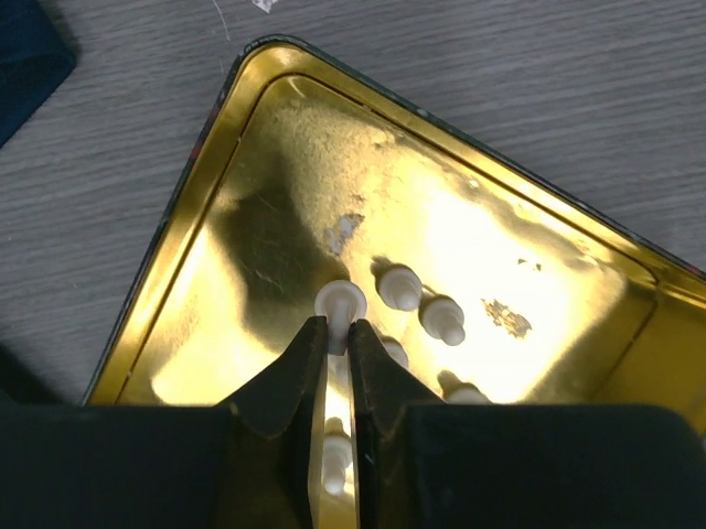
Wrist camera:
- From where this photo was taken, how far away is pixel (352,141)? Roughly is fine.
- Around 7 inches.
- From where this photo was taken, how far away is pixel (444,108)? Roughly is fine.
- Around 7 inches.
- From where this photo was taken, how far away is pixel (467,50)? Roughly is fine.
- Around 7 inches.
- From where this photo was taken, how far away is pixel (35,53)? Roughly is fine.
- Around 6 inches.
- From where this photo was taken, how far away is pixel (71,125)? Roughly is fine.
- Around 7 inches.
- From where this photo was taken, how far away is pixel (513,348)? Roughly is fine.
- Around 7 inches.
